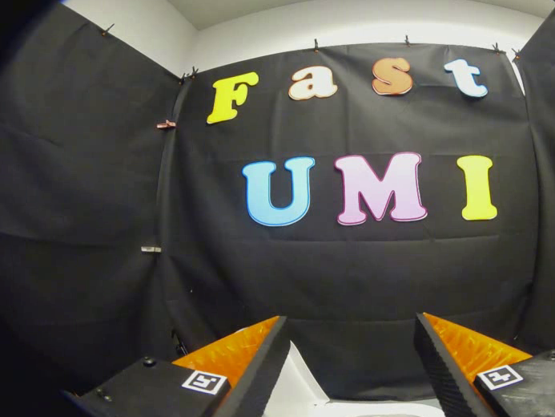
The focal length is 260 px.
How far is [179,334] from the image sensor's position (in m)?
1.265

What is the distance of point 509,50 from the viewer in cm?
93.6

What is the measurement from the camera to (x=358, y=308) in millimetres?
974

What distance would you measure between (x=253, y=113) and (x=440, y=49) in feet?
4.043

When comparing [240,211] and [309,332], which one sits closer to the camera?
[309,332]

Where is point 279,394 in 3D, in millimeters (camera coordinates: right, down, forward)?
(-45, 587, 558)

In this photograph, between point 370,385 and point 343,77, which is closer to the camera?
point 370,385

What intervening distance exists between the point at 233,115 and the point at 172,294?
1.161m

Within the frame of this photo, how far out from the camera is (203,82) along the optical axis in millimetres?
1598

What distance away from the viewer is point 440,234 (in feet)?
2.993

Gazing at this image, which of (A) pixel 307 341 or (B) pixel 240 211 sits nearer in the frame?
(A) pixel 307 341

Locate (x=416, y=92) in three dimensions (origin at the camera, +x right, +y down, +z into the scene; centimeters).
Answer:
(66.8, -70.0, 109.1)

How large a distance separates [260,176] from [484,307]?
123.4 centimetres

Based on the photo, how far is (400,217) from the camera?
98.4 centimetres

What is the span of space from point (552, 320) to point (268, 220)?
139.1cm

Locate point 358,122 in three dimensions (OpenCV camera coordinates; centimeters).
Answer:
(36.6, -47.7, 115.2)

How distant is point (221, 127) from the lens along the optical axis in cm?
141.2

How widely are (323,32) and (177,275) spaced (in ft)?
6.546

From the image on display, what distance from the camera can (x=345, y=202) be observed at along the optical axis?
107.5cm

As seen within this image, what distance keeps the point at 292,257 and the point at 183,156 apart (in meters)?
0.905

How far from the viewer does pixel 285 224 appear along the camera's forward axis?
1144mm
